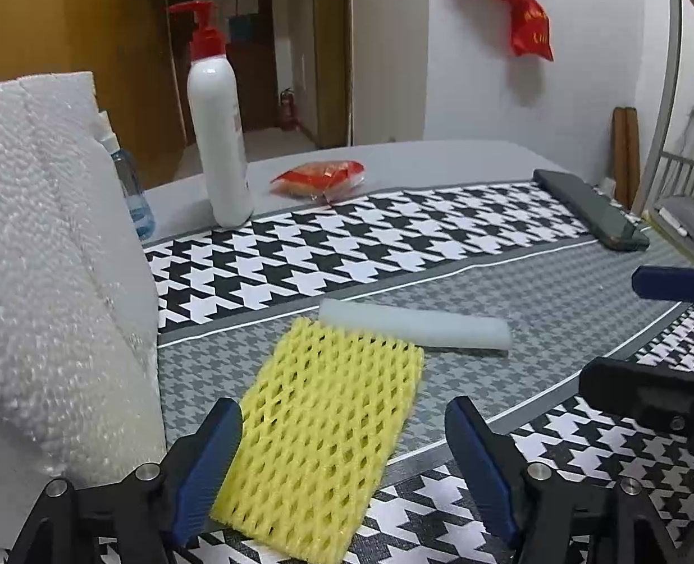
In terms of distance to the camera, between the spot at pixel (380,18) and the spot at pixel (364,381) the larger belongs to the spot at pixel (380,18).
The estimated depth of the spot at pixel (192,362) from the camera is 17.7 centimetres.
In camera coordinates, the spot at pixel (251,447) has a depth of 12.3 centimetres.
